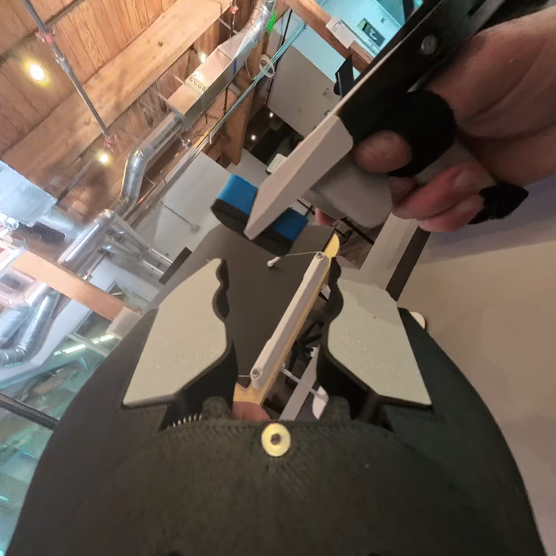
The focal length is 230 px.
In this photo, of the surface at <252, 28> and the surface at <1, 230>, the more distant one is the surface at <252, 28>.
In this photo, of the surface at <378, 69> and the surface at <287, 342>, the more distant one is the surface at <287, 342>.
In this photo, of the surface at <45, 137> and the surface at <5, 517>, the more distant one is the surface at <5, 517>.
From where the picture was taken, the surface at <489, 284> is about 0.29 metres away.
